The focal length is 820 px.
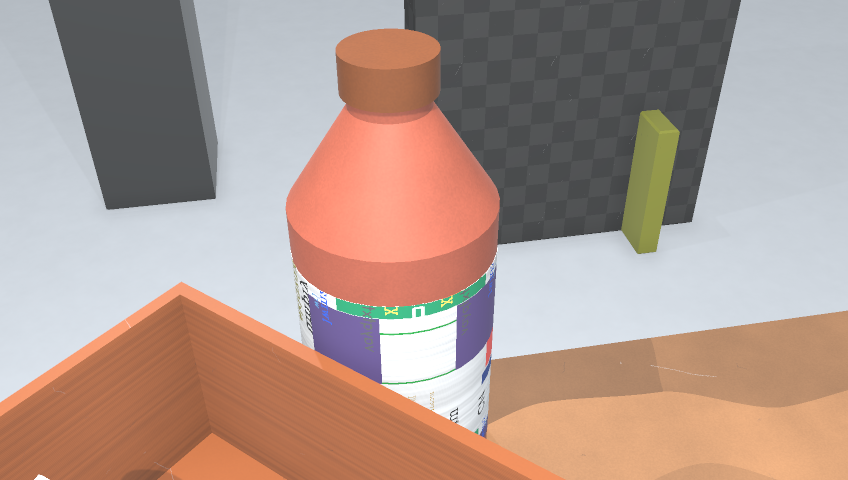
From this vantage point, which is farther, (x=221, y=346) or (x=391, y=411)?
(x=221, y=346)

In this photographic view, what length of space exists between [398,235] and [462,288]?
0.097 feet

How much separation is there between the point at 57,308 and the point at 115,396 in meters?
1.521

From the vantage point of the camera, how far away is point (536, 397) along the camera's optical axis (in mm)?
348

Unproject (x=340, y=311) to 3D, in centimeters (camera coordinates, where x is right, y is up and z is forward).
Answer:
(-2.6, -2.2, 24.9)

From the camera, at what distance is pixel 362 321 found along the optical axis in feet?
0.815

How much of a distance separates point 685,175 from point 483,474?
1.685m

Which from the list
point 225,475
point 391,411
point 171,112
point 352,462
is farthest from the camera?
point 171,112

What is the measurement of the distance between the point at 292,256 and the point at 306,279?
0.44 inches

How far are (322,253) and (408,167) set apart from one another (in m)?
0.036

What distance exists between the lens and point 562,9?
1.529 metres

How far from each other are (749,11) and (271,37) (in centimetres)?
175.3

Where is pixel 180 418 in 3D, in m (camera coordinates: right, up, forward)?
(-0.093, -0.068, 0.310)

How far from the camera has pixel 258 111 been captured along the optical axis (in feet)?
7.790

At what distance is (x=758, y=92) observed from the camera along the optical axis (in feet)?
8.064

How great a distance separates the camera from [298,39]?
9.267ft

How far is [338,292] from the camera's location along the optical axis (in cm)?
24.5

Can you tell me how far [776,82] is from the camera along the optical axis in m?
2.515

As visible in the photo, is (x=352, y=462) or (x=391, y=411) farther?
(x=352, y=462)

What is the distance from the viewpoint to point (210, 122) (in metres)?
2.071

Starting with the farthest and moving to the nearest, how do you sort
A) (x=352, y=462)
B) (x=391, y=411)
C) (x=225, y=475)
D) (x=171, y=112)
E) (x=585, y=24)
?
1. (x=171, y=112)
2. (x=585, y=24)
3. (x=225, y=475)
4. (x=352, y=462)
5. (x=391, y=411)

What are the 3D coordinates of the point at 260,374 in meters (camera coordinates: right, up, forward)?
(-0.057, -0.047, 0.282)
